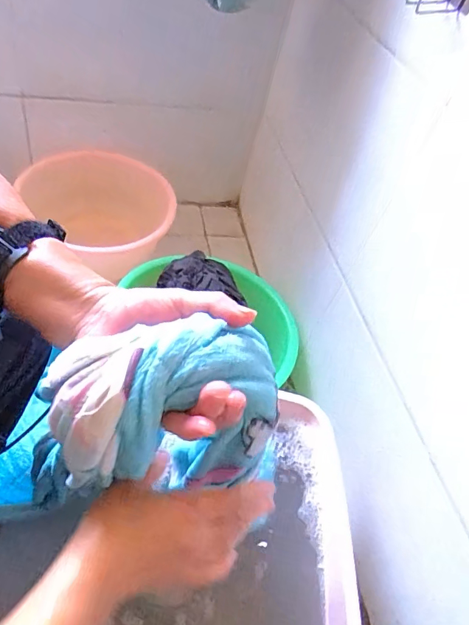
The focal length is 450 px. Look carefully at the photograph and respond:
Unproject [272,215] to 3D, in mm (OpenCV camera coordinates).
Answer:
(88, -270, 1306)

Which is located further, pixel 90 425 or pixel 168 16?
pixel 168 16

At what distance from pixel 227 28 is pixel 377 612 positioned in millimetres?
1013

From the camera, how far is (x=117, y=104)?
106.2 cm

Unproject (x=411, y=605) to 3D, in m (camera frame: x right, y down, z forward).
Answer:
(0.241, 0.422, 0.671)

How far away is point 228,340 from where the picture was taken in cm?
28.7

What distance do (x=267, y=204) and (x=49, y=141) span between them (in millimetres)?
599

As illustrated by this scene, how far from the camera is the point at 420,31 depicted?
2.315ft

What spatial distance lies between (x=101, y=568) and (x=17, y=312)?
18.7 centimetres

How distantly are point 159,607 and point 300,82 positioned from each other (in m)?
0.932

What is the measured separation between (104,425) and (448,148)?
94.2cm

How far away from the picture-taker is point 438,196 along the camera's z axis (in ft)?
3.603

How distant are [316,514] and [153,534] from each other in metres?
0.402

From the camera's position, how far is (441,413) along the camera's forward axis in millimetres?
1414

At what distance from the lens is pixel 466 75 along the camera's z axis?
781 mm

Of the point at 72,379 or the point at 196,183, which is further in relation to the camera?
the point at 196,183

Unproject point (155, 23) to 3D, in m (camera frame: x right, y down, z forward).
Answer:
(-0.171, -0.576, 0.897)

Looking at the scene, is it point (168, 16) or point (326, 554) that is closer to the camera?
point (326, 554)

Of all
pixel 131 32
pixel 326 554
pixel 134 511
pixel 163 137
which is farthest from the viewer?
pixel 163 137

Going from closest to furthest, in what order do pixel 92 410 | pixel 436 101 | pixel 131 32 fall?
pixel 92 410, pixel 436 101, pixel 131 32

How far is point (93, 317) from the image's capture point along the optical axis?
31.0 cm

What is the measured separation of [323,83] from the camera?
907mm

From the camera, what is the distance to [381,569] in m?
0.728
